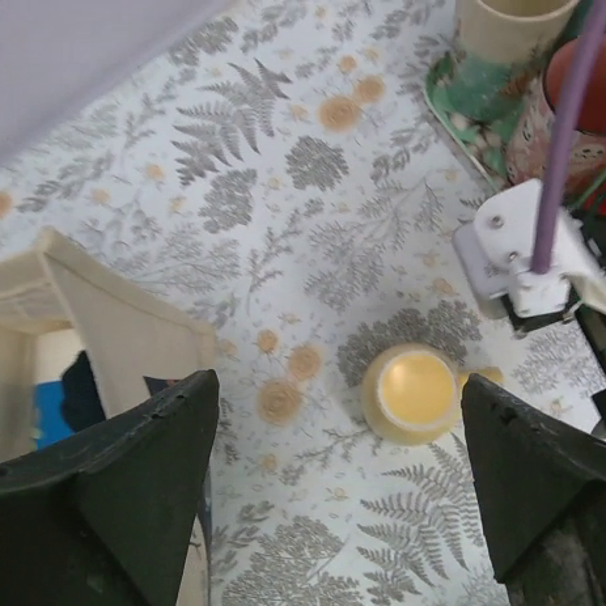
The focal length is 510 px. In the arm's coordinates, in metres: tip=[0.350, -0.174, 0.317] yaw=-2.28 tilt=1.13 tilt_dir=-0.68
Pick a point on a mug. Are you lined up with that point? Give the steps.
Mug: at (505, 38)
Where the gripper would land if it went straight down: (361, 433)
Gap right in the image ≈ 0.112 m
Gap up in the image ≈ 0.282 m
Image right, in the arm's axes = (cos(yaw), sin(yaw)) = (cos(-2.28), sin(-2.28)) = (-0.651, -0.759)
Image up, in the arm's axes = (-sin(yaw), cos(yaw)) = (0.759, -0.651)
Move = gap right * image right + gap up * image up = 0.112 * (-0.651, -0.759) + 0.282 * (0.759, -0.651) = (0.141, -0.269) m
Target = tip + move = (0.350, -0.174) + (0.141, -0.269) = (0.491, -0.443) m
Distance to move = sqrt(0.141^2 + (-0.269)^2) = 0.304 m
Lined up (within 0.02 m)? 0.304 >= 0.02, so no
